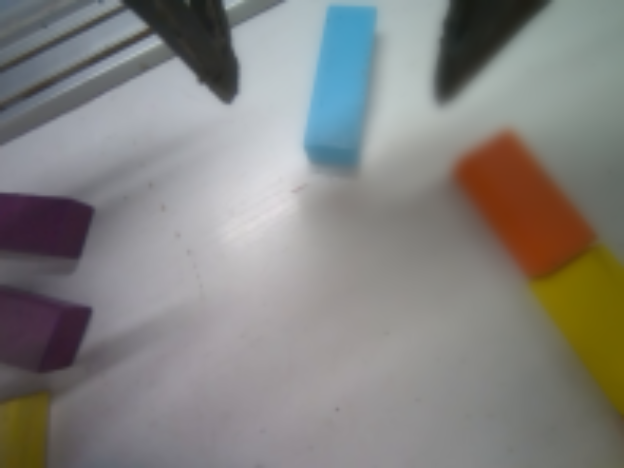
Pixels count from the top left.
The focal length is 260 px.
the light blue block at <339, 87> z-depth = 141 mm.
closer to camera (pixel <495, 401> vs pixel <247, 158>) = Pixel <495, 401>.
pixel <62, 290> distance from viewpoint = 154 mm.
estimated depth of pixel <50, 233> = 147 mm.
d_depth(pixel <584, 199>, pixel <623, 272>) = 23 mm.
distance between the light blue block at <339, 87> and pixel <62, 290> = 181 mm.
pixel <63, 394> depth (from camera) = 140 mm.
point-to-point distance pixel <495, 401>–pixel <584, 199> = 104 mm.
